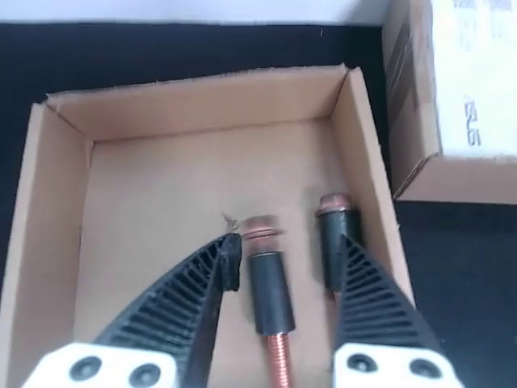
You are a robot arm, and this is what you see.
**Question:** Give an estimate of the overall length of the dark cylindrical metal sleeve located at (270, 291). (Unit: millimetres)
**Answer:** ~37mm

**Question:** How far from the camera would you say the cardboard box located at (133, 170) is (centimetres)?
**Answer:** ~20.7cm

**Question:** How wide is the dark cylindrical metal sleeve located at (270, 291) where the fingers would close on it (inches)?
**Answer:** ~0.7in

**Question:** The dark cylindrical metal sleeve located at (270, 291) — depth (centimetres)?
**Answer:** ~17.1cm

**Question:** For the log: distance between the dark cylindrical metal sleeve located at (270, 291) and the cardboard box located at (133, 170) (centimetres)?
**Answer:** ~10.2cm

